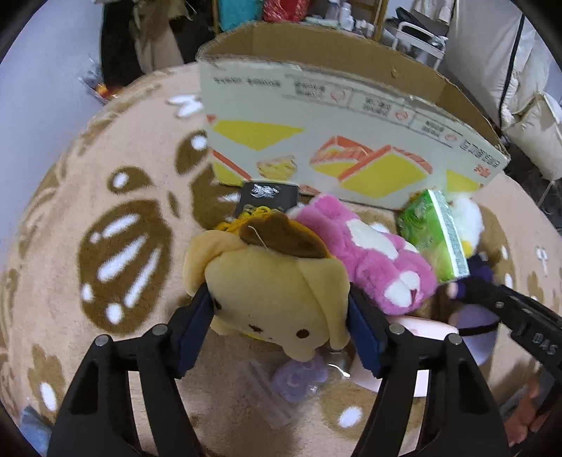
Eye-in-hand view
Query: Where in the image can you see the tan dog plush?
Result: <278, 292>
